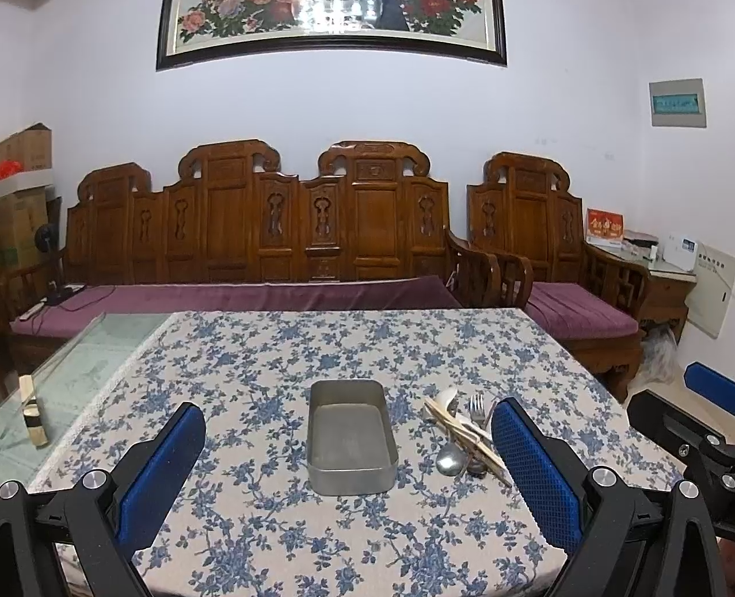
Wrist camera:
If I'm looking through this camera, how far away is pixel 82,155? A rough figure will do. Say it as you would aloud. One hundred forty-three centimetres
Say whether pixel 423,499 sits closer to the lens than pixel 606,360 does. Write 1 for yes and 0 for no. 1
Is pixel 91,382 nearer than 26 centimetres to the camera or not? Write 1 for yes and 0 for no. 0
